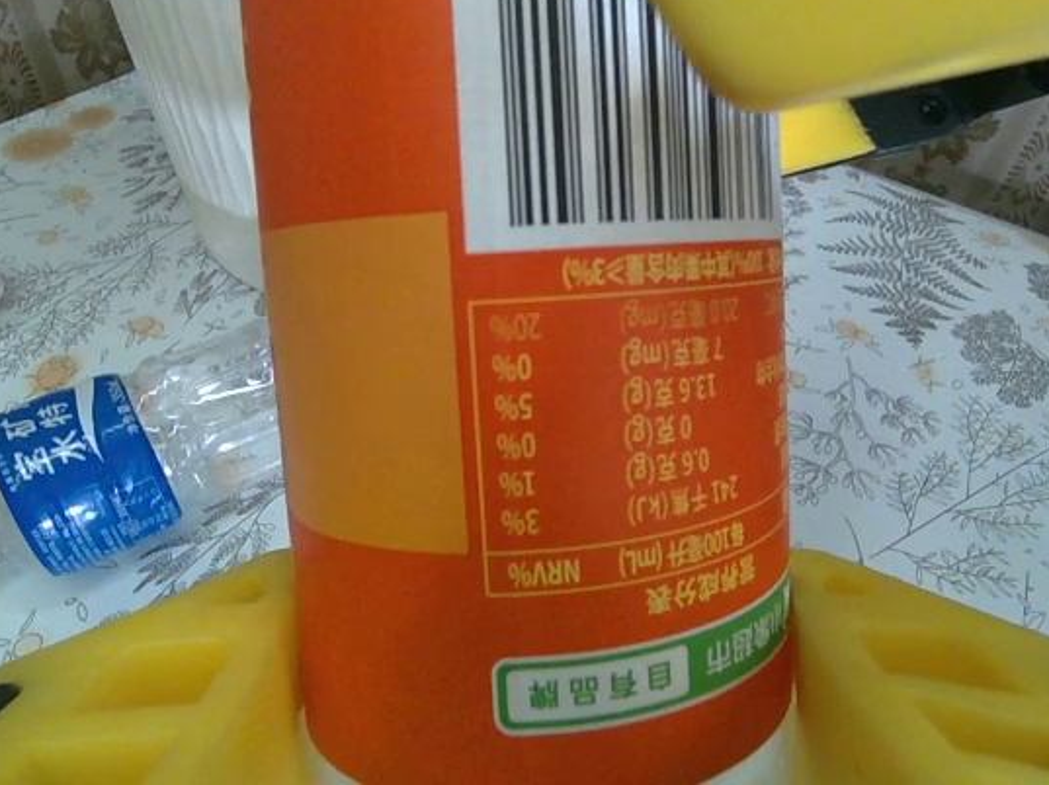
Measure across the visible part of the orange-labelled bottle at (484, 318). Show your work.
Physical size ≈ 4.8 cm
Opposite edges: (271, 326), (785, 307)
Apparent size = √((785 - 271)² + (326 - 307)²) = 514 px
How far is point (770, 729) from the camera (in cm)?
7.2
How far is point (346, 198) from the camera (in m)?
0.06
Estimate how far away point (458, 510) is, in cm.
6.0
